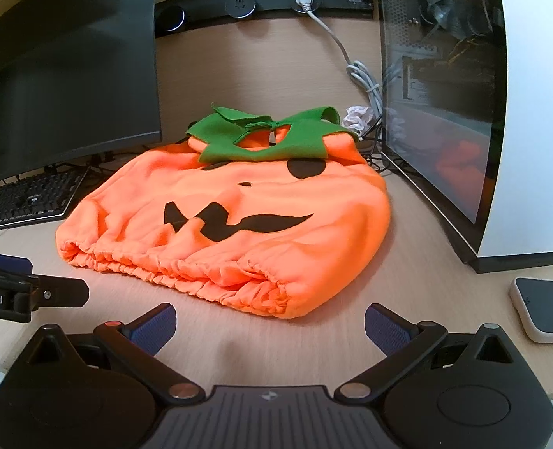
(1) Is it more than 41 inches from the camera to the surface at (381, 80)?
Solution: no
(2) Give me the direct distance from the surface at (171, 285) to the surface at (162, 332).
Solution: 4.3 inches
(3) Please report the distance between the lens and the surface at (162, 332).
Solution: 4.1 inches
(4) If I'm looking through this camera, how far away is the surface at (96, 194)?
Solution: 12.2 inches
